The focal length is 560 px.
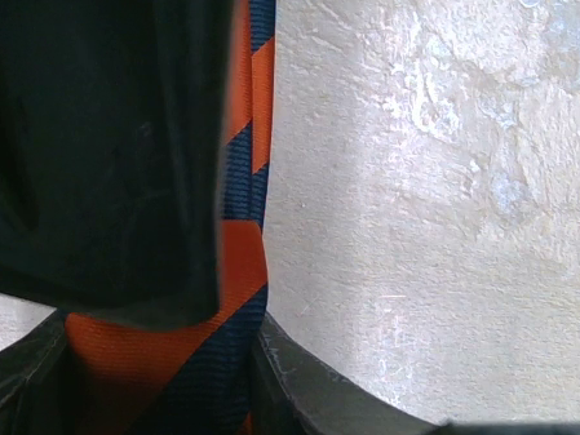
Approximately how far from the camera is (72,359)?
0.104 meters

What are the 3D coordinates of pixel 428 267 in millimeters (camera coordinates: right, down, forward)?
(37, 14, 163)

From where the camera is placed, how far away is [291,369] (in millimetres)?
93

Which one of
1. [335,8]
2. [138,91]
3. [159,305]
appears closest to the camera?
[138,91]

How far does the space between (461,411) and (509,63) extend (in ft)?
0.319

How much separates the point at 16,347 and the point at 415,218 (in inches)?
4.27

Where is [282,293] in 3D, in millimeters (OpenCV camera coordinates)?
(-3, 21, 156)

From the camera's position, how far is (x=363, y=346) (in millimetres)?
162

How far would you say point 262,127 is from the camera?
0.473 ft

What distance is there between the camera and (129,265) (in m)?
0.078

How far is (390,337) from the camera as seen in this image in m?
0.163

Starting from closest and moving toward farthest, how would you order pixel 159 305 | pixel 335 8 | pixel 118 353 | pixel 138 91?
pixel 138 91
pixel 159 305
pixel 118 353
pixel 335 8

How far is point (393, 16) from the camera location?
154mm

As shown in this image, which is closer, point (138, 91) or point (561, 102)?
point (138, 91)

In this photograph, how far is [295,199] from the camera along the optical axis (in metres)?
0.154

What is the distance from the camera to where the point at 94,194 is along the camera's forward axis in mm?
68

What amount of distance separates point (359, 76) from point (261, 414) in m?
0.095

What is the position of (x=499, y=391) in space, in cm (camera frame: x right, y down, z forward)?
(5.8, 4.9, 17.0)

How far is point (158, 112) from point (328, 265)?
9.9 cm

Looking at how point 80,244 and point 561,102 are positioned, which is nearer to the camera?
point 80,244

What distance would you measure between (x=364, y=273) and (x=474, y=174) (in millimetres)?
40

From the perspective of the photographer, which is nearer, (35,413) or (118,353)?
(35,413)
